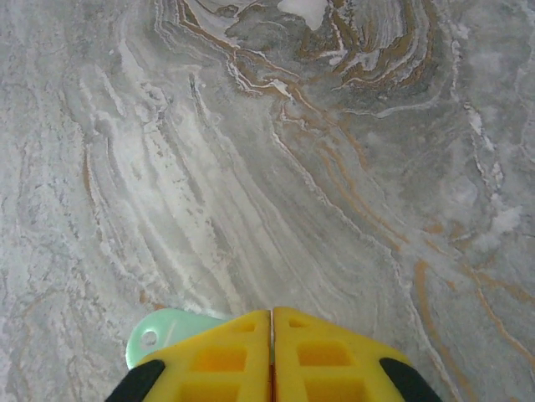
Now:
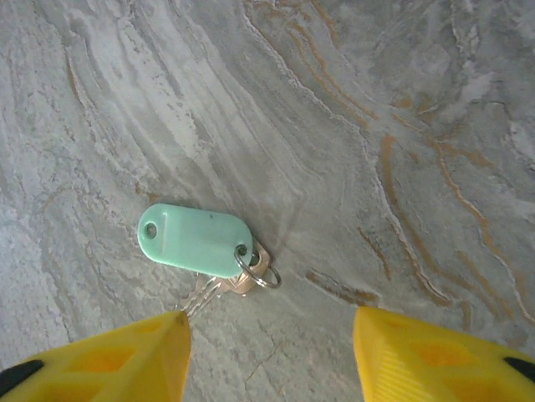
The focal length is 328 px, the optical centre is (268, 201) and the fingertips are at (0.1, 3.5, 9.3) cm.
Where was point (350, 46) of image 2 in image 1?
[379, 170]
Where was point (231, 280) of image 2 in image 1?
out of view
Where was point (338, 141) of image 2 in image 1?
[369, 263]
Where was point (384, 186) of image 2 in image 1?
[420, 314]
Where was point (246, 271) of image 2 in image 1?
out of view
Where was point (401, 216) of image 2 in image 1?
[442, 350]
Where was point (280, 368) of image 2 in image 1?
out of view
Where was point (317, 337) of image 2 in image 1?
out of view
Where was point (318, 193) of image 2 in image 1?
[348, 318]
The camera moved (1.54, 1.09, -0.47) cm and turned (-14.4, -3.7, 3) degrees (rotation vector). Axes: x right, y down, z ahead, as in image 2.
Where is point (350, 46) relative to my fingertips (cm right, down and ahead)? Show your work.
Match in image 1: (379, 170)
Lens distortion: small
Without the rotation = (379, 170) rotated by (14.4, 3.7, -3) degrees = (407, 74)
Parallax in x = 407 − 350 = 57 px
Pixels from centre = 407 − 268 = 139 px
Depth = (focal length × move right − pixels from centre × move ahead) ÷ parallax = (328 × 1.54 − 139 × (-0.47)) ÷ 57 = (505.12 − (-65.33)) ÷ 57 = 570.45 ÷ 57 = 10.0 cm
Right of the camera = (x − centre x) × depth ÷ focal length = (350 − 268) × 10.0 ÷ 328 = 2.5 cm
Down from the camera = (y − centre y) × depth ÷ focal length = (46 − 201) × 10.0 ÷ 328 = -4.7 cm
Offset = (right, down, depth) − fingertips = (2.5, -4.7, 10.0) − (0.1, 3.5, 9.3) = (2.4, -8.2, 0.7) cm
Between the fingers? no
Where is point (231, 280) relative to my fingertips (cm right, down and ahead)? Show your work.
Match in image 1: out of view, so can't triangulate
Depth by eye ≈ 11.6 cm
Right of the camera = (x − centre x) × depth ÷ focal length = (231 − 268) × 11.6 ÷ 328 = -1.3 cm
Down from the camera = (y − centre y) × depth ÷ focal length = (280 − 201) × 11.6 ÷ 328 = 2.8 cm
Offset = (right, down, depth) − fingertips = (-1.3, 2.8, 11.6) − (0.1, 3.5, 9.3) = (-1.4, -0.7, 2.3) cm
Between the fingers? no
